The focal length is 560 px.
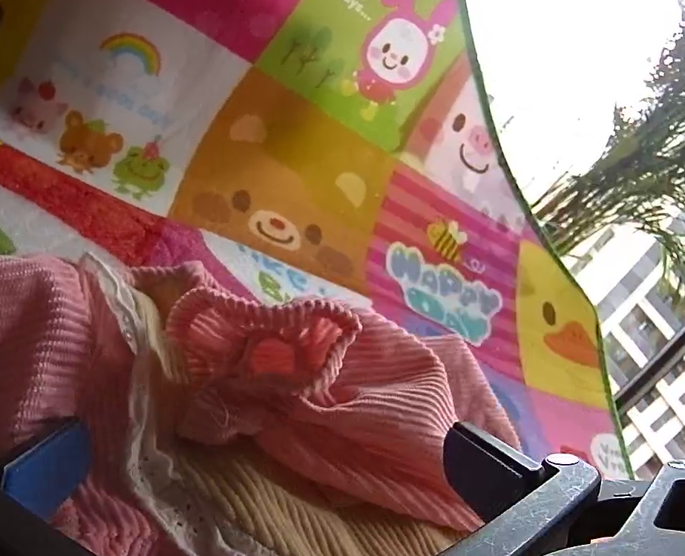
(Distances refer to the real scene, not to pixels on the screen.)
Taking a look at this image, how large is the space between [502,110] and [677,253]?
1.057 meters

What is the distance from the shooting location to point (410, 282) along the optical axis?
562mm

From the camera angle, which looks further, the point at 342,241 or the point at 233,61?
the point at 342,241

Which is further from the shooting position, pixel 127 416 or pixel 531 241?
pixel 531 241

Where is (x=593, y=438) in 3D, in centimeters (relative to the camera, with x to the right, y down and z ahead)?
(27.6, 16.8, 54.5)

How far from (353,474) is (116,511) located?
0.085 m

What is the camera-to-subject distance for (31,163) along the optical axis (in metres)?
0.243

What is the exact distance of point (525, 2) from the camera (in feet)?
7.748

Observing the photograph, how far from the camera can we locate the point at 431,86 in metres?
0.567

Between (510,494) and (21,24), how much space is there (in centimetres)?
49.5

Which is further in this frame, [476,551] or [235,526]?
[235,526]

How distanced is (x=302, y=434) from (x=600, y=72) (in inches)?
96.29

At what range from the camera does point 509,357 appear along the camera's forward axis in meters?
0.572

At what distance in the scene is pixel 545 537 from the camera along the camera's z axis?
74 mm

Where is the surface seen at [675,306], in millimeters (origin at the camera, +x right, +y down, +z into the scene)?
(1240, 94, 1802)

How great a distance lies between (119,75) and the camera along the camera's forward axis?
0.416m

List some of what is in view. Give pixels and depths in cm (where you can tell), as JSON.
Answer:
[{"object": "cartoon-print play mat", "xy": [130, 47], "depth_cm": 40.9}, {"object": "ruffled cuff", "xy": [263, 342]}, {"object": "cream ribbed panel", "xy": [301, 505], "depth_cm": 17.6}]

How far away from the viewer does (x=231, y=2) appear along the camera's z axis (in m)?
0.422
